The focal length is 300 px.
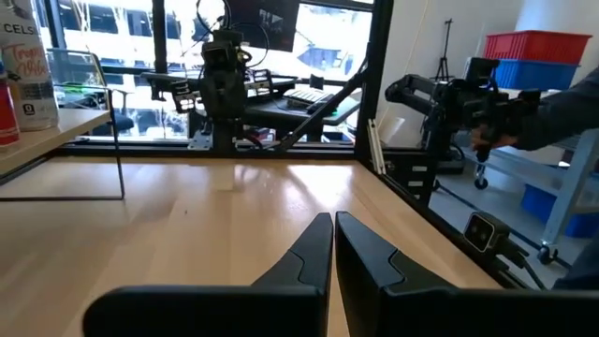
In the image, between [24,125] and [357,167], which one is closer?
[24,125]

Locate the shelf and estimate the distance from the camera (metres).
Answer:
[56, 131], 0.328 metres

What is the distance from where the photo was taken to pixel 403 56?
10.576ft

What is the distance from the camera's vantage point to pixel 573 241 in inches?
82.96

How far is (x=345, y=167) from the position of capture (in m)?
0.760

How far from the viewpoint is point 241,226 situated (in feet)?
1.482

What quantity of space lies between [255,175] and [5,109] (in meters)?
0.436

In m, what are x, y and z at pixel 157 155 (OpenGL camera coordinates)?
(-0.341, 0.037, -0.712)

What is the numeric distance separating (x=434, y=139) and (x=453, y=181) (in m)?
2.589

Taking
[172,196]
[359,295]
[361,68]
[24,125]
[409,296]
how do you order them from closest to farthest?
[409,296] → [359,295] → [24,125] → [172,196] → [361,68]

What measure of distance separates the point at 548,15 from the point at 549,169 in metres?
1.503

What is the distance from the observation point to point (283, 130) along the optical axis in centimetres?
103.7

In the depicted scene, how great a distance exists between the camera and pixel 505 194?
2.876 meters

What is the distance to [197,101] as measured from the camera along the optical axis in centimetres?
57.1

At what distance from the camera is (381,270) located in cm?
6.4

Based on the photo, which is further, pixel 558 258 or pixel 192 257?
pixel 558 258

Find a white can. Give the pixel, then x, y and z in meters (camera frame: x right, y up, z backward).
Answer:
(26, 70), at (-0.281, 0.103, -0.306)

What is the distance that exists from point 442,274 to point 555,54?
2.535 metres

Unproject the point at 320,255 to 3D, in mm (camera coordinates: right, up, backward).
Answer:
(4, -20, -72)
